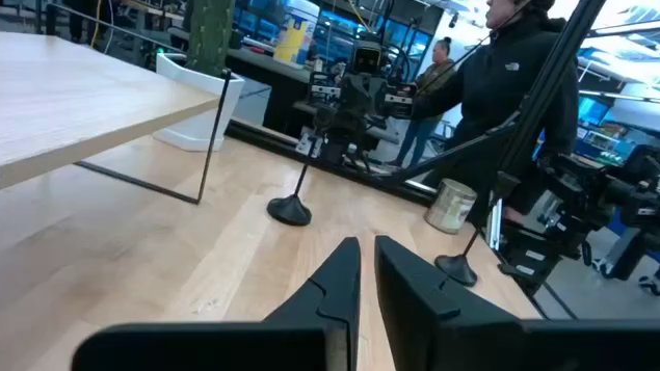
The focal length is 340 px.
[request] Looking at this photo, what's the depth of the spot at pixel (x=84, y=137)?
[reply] I'd say 0.192 metres.
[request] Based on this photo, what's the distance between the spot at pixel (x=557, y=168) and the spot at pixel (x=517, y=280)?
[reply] About 0.350 metres apart.
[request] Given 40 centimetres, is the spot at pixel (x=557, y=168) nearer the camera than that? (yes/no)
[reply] no
